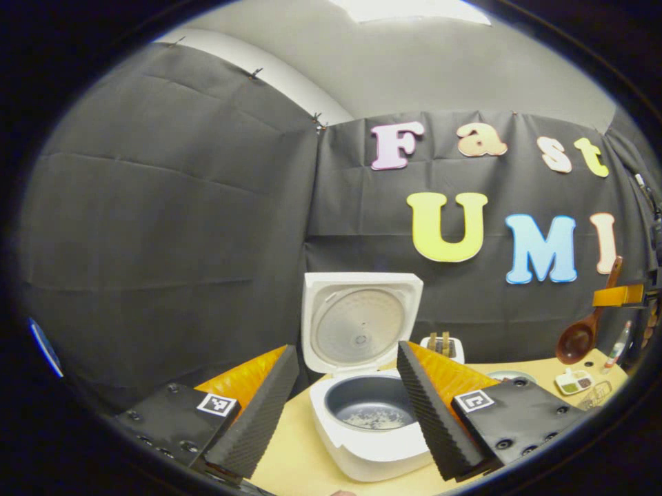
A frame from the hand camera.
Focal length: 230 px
Check which of the small white chopstick holder at <443, 348> and pixel <389, 173> is farther from the camera.
pixel <389, 173>
How far into the scene is pixel <412, 207>, counting from the camera? I need it in millimetres. A rough figure will do. Digits only.
914
What's the 3D distance the small white chopstick holder at <443, 348> to pixel <289, 349>? I need it in millimetres. A rough figure will do. Digits only.
572
Who is nearer to the camera, pixel <278, 111> or pixel <463, 100>?
pixel <278, 111>
pixel <336, 250> further than 2000 mm from cam
Yes or no?
no
As seen in the photo, which lies farther from the camera: pixel <256, 128> or pixel <289, 349>?
pixel <256, 128>
Determine the distance from pixel <278, 111> to pixel <389, 173>. I need it in millimetres. A rough figure will do. Digits only.
746
If you stretched a string from pixel <463, 100> straight to pixel <412, 207>, how long would it be? I need it in millimetres. A rough figure will do. Digits only.
2416
